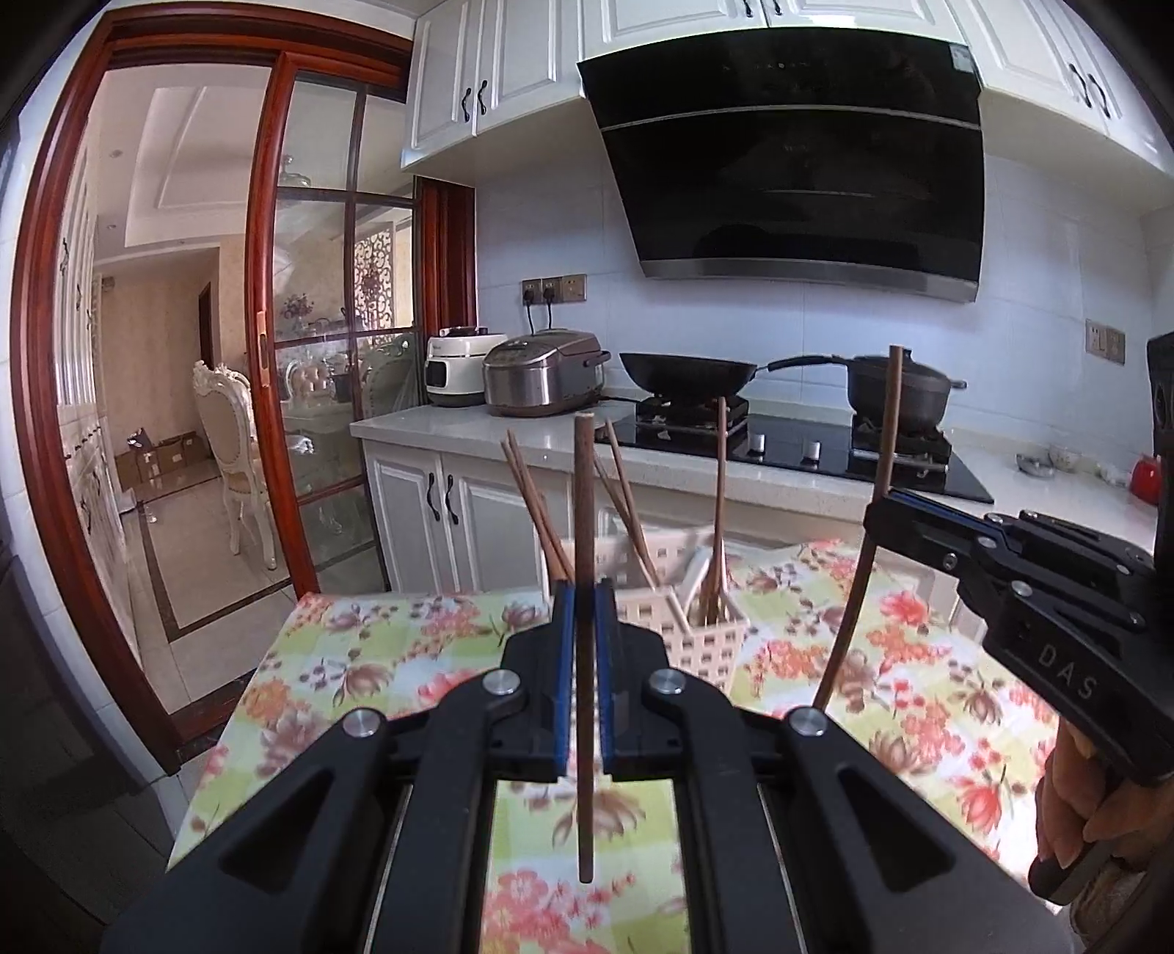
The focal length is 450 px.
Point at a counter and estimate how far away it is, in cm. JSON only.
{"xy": [456, 434], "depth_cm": 102.3}
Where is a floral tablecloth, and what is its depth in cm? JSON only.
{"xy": [367, 661], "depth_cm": 41.3}
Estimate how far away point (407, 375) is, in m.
1.604
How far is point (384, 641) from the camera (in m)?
0.448
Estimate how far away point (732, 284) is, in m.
1.124
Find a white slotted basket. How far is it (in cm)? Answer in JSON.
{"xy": [698, 639], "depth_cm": 30.7}
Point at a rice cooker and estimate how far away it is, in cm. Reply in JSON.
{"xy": [544, 375], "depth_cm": 112.1}
